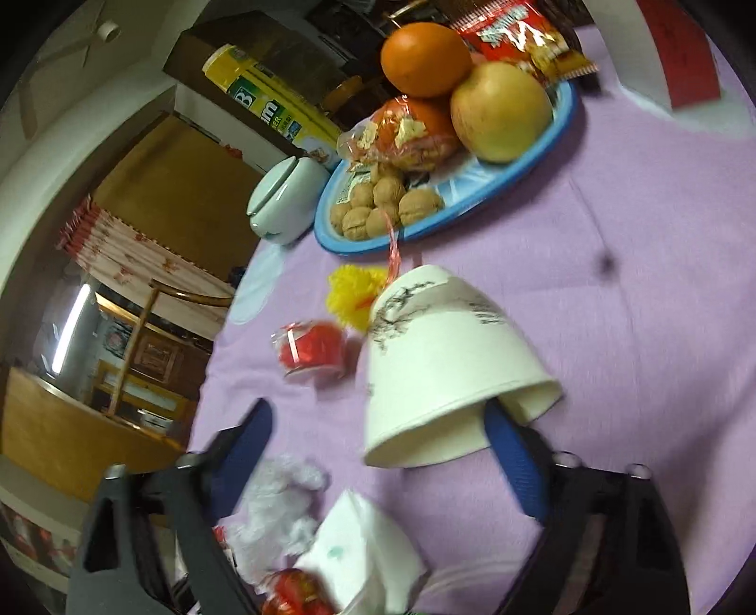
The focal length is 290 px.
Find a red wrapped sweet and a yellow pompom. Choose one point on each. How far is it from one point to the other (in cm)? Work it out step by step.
Red wrapped sweet: at (311, 350), depth ≈ 17.9 cm
Yellow pompom: at (352, 297), depth ≈ 16.9 cm
Difference in the image plane ≈ 4.2 cm
Depth difference = 17.9 - 16.9 = 1.0 cm
Straight-line distance = √(difference in the image plane² + depth difference²) = √(4.2² + 1.0²) = 4.3 cm
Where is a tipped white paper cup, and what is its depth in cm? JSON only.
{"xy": [444, 373], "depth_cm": 9.6}
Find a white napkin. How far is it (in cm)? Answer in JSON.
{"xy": [364, 554], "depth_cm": 11.8}
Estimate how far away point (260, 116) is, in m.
0.310
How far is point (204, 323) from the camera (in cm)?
155.9
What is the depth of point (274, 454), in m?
0.217
